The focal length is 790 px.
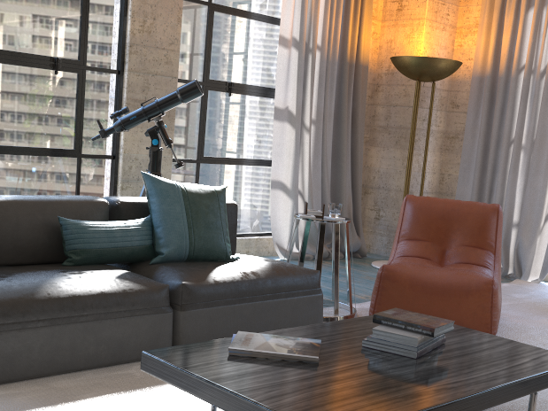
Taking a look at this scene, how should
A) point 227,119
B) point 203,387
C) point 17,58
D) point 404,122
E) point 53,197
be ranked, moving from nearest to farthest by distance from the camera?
point 203,387 < point 53,197 < point 17,58 < point 227,119 < point 404,122

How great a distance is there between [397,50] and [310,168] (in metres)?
1.59

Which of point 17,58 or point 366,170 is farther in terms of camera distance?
point 366,170

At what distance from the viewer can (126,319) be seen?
11.5 ft

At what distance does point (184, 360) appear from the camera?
263 centimetres

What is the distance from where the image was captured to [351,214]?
23.7 feet

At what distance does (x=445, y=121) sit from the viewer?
7.77 meters

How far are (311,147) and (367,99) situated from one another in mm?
1067

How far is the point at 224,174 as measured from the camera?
667 centimetres

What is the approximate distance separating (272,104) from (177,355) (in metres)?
4.51

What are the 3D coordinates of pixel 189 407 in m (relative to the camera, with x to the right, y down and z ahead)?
(-0.33, 0.79, 3.04)

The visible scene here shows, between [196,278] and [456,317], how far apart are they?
5.57 ft

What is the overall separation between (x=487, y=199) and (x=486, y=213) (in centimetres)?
200

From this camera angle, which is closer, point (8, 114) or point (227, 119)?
point (8, 114)

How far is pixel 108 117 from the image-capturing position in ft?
19.1

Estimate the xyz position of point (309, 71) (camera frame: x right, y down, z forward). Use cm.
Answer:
(31, -115, 683)

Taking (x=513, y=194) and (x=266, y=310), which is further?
(x=513, y=194)

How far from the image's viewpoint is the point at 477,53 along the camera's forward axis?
24.1 feet

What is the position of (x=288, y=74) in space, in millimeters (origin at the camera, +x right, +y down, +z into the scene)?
(121, -1112, 6767)

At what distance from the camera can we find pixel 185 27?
6.21 metres

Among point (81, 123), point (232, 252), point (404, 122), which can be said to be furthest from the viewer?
point (404, 122)

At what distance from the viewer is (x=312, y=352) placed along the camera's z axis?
2.78 m

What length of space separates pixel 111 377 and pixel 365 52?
4817 millimetres
